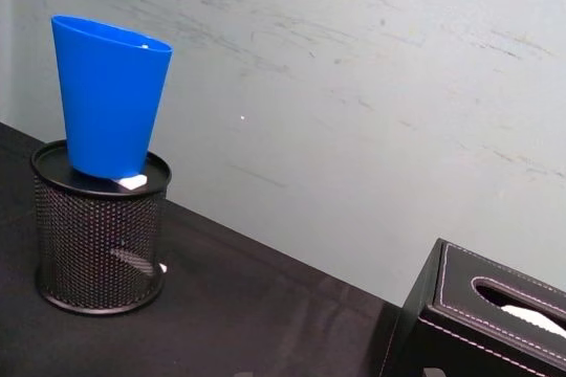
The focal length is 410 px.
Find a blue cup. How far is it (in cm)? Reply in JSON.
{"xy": [113, 68], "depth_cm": 21.7}
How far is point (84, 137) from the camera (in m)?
0.239
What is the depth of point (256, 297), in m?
0.362
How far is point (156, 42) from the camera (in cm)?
25.7
